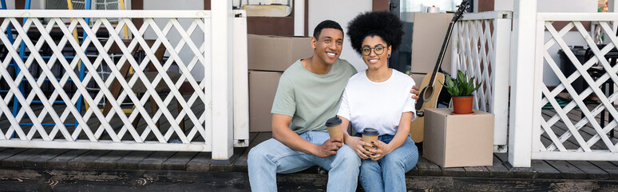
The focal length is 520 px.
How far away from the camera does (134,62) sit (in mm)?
2779

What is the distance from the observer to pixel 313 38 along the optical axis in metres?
2.56

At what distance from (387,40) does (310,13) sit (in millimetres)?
3489

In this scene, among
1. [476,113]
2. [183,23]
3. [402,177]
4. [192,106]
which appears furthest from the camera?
[183,23]

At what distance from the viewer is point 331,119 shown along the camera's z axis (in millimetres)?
2234

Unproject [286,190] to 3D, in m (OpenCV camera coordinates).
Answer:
(-0.12, 0.49, 2.70)

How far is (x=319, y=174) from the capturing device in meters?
2.67

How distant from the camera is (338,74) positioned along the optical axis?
8.59 feet

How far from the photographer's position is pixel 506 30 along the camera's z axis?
2754mm

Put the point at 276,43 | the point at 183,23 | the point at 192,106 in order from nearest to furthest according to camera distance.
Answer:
the point at 276,43, the point at 192,106, the point at 183,23

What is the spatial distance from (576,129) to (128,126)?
240 cm

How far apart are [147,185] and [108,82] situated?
61 centimetres

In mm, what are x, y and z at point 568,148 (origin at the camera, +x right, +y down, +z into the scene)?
(1615, 325, 3221)

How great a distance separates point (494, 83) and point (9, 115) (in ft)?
8.78

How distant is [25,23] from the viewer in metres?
2.89

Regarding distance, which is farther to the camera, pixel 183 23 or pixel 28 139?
pixel 183 23

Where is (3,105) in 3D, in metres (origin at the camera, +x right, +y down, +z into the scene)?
(-1.72, 0.05, 2.91)

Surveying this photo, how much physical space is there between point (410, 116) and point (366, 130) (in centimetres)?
32

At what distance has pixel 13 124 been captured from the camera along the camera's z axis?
2.93 metres

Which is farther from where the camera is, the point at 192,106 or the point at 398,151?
the point at 192,106

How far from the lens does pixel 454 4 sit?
233 inches

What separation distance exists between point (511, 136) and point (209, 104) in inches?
63.0

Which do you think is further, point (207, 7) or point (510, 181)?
point (207, 7)
